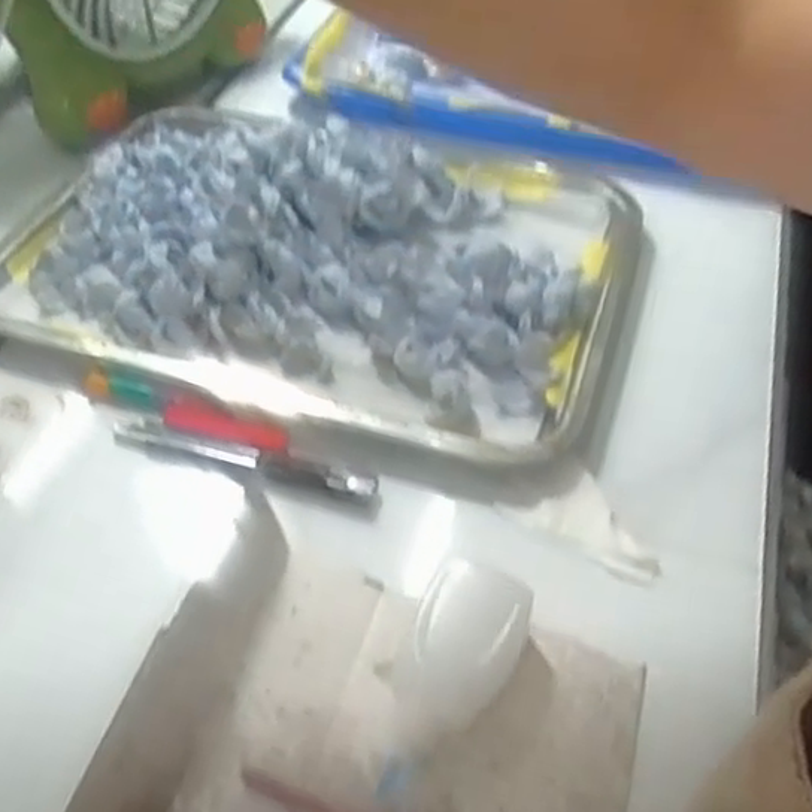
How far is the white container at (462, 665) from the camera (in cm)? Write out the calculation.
Edges: (494, 567), (413, 751)
True size ≈ 7.9 cm
Size in pixels = √((494 - 413)² + (751 - 567)²) = 201 px
Focal length ≈ 1010 px
Depth = focal length × true size / size in pixels = 1010 × 7.9 / 201 = 39.7 cm
